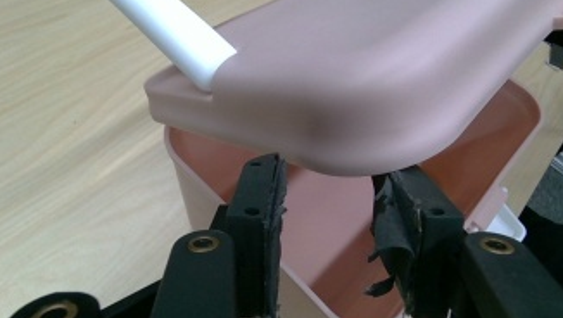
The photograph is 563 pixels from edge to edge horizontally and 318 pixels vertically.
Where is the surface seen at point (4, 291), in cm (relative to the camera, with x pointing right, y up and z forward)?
(-19.4, -9.3, 26.7)

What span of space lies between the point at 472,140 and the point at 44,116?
0.377 m

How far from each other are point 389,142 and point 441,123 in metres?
0.015

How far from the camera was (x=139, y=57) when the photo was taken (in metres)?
0.396

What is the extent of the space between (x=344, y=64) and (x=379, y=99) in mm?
12

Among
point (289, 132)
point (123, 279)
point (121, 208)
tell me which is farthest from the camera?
point (121, 208)

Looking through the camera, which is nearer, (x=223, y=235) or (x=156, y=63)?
(x=223, y=235)

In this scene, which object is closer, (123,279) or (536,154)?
(123,279)

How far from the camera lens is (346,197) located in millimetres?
338

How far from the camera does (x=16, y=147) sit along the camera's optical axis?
32.5 centimetres

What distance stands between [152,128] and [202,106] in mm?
213

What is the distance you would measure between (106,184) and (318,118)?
0.276 meters

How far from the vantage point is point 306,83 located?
0.306 feet

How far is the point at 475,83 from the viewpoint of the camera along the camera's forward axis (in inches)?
3.92

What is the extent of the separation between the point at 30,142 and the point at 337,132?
1.087ft

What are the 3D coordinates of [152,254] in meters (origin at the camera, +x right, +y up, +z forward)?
(-0.099, -0.074, 0.292)

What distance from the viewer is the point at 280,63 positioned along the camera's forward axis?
109 mm

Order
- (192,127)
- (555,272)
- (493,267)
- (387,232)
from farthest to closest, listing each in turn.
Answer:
(555,272), (192,127), (387,232), (493,267)

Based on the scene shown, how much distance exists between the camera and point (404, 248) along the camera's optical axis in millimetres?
78

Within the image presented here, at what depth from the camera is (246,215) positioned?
3.06 inches

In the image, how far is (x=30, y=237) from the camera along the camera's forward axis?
28.8 centimetres

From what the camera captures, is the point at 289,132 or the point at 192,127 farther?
the point at 192,127

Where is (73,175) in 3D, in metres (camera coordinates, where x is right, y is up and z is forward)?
(-0.173, -0.014, 0.319)
